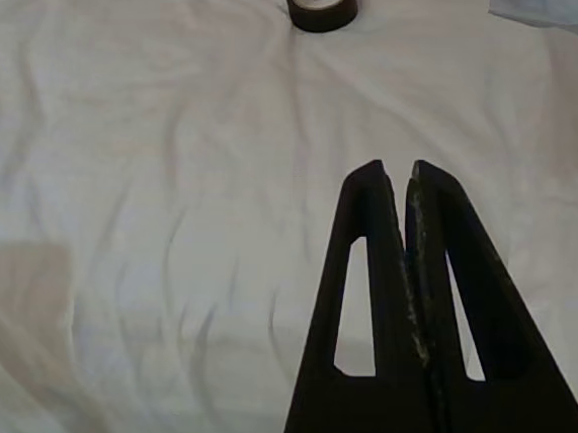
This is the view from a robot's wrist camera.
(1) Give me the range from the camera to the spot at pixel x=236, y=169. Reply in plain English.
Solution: Roughly 37.9 cm from the viewpoint.
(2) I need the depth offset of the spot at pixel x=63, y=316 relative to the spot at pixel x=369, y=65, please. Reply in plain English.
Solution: My estimate is -8.3 cm.
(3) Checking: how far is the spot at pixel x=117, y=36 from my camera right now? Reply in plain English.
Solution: Depth: 49.5 cm.
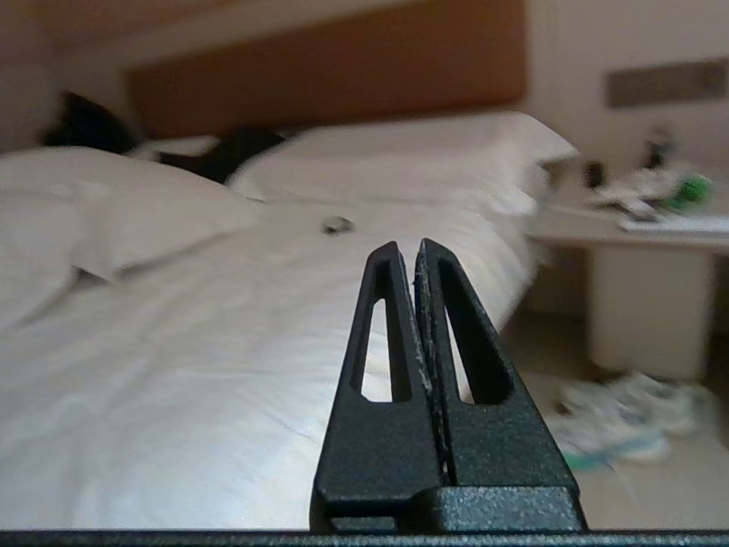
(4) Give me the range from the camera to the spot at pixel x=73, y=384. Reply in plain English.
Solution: Roughly 71.0 cm from the viewpoint.
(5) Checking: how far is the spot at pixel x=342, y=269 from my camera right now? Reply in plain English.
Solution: Depth: 90.7 cm.
